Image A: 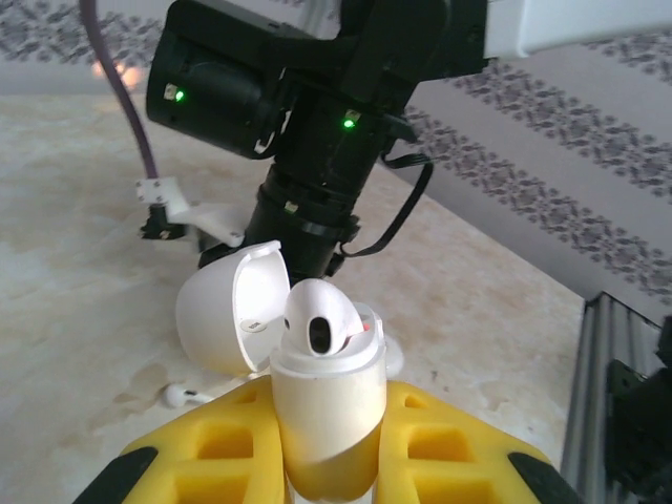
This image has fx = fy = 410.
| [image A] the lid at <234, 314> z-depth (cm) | 7 |
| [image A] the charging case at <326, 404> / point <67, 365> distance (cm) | 27 |
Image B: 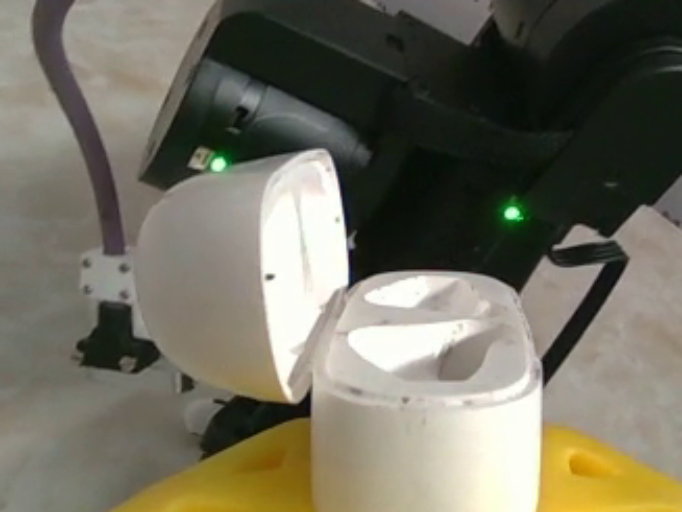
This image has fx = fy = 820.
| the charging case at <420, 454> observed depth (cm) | 7 |
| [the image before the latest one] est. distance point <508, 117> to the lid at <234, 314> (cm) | 75 |
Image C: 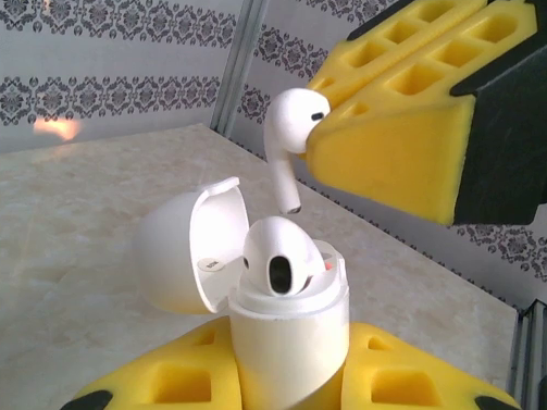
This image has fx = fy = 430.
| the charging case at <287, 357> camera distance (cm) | 7 |
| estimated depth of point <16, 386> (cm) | 34 |
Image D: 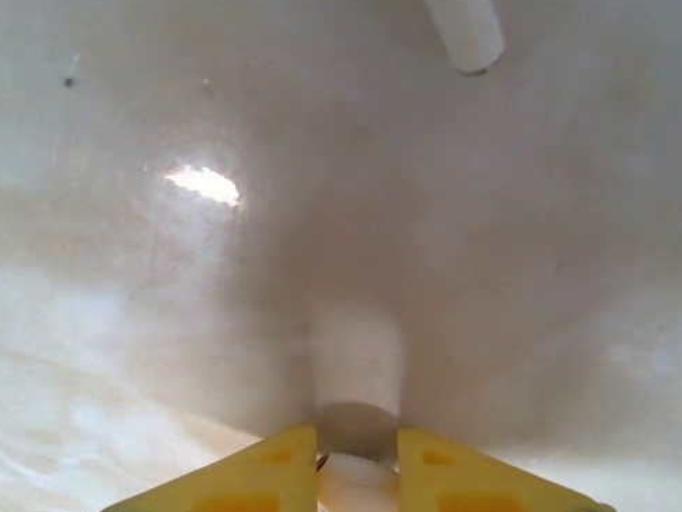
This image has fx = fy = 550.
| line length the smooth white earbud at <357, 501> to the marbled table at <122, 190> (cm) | 6 |
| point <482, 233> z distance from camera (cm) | 7 |
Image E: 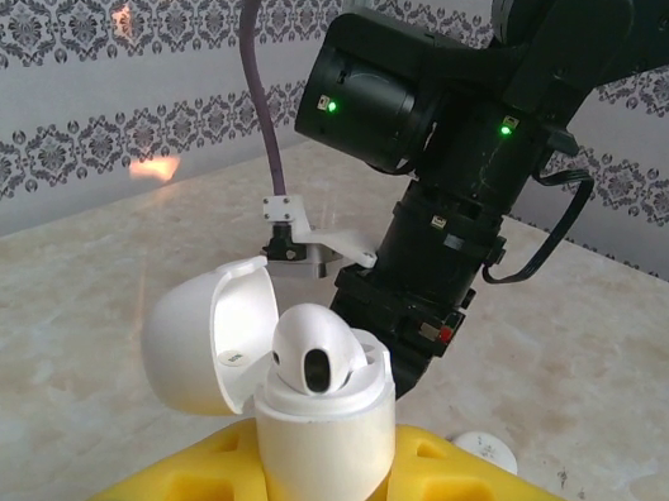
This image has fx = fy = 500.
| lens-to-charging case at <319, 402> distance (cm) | 7 |
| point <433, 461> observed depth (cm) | 7 |
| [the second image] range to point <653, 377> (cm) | 53 |
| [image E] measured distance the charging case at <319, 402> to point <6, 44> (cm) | 58 |
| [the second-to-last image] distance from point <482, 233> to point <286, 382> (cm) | 4 |
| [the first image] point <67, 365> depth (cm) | 27 |
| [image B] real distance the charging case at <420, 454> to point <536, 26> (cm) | 16 |
